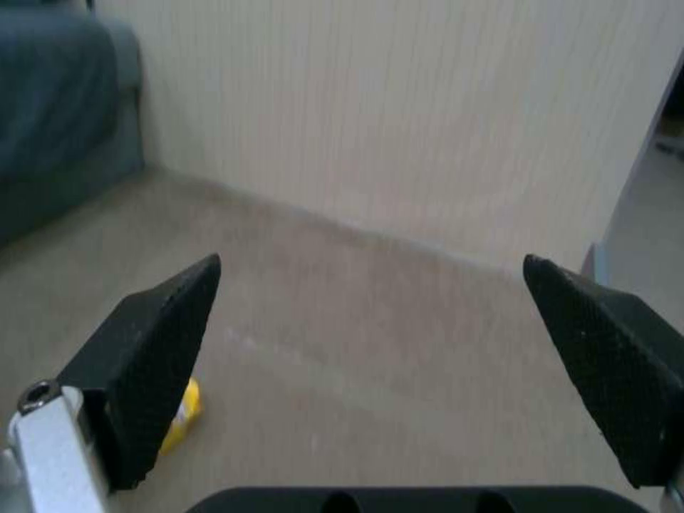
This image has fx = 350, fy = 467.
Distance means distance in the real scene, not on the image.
Can you measure the spot at (x=612, y=60) to the spot at (x=187, y=161)?
99.4 cm

The spot at (x=248, y=69) and the spot at (x=306, y=283): which of them is farther from the lens?
the spot at (x=248, y=69)

depth check: the spot at (x=407, y=300) beyond the spot at (x=187, y=161)? Return a boolean.
false

Report the point-to-point distance between the spot at (x=248, y=69) and the spot at (x=306, y=283).
42.8 cm

please estimate depth for the spot at (x=612, y=60)
66.6 cm

